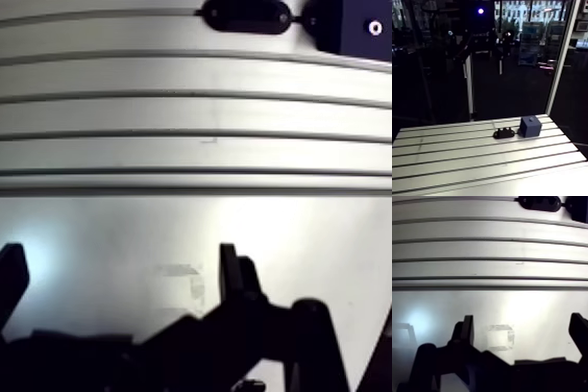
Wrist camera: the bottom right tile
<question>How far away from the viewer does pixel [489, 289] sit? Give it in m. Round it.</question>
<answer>0.52 m</answer>
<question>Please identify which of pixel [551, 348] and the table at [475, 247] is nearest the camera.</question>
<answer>The table at [475, 247]</answer>
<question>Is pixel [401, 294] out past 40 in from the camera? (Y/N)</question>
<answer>N</answer>
